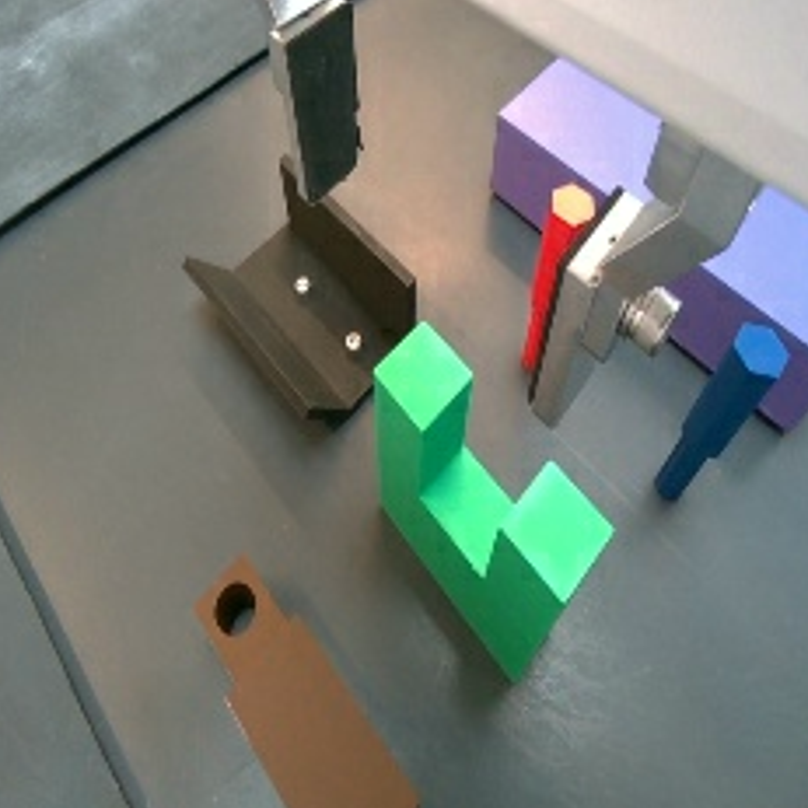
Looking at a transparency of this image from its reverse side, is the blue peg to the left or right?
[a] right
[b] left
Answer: b
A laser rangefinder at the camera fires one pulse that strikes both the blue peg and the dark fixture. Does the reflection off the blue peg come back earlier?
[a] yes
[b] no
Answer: a
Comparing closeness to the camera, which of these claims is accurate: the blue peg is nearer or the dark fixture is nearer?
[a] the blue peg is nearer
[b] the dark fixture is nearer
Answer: a
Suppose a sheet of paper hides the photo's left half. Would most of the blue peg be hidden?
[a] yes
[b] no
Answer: b
